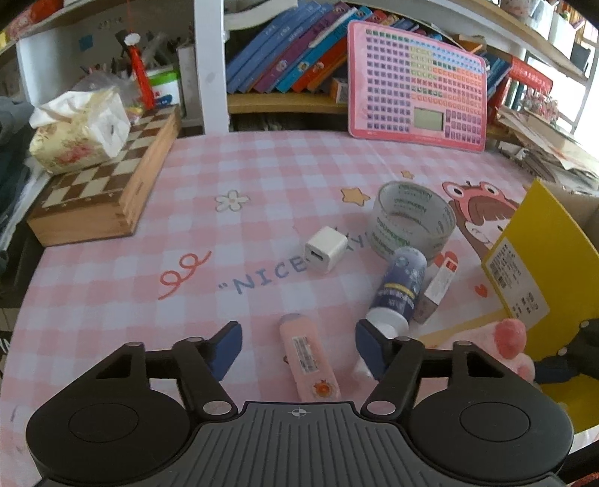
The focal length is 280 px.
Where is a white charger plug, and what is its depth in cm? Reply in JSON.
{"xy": [325, 249], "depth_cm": 22.8}
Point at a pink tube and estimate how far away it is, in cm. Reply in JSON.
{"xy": [307, 362], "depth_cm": 17.3}
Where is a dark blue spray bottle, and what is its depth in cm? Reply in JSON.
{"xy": [398, 290], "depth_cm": 19.6}
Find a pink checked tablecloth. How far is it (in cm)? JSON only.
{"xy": [232, 180], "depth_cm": 32.7}
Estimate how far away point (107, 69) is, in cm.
40.4
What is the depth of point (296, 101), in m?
0.437
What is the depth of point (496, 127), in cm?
50.0
